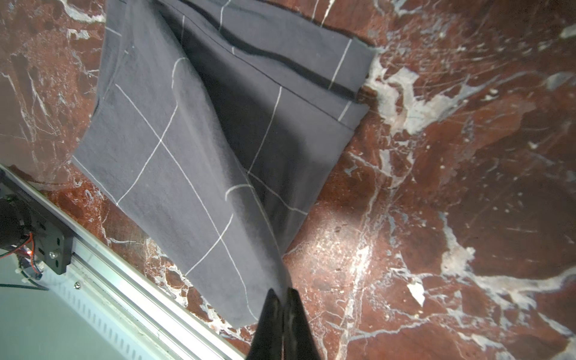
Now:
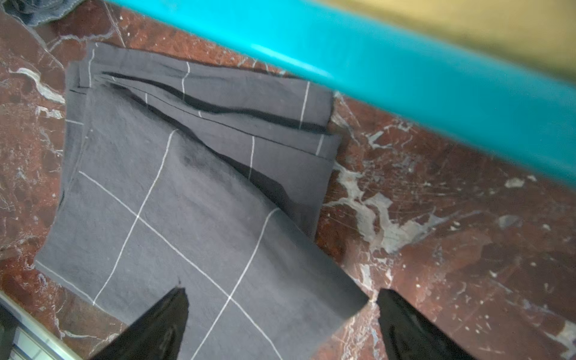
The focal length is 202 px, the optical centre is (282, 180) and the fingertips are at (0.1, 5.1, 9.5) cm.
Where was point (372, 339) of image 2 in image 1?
[389, 226]
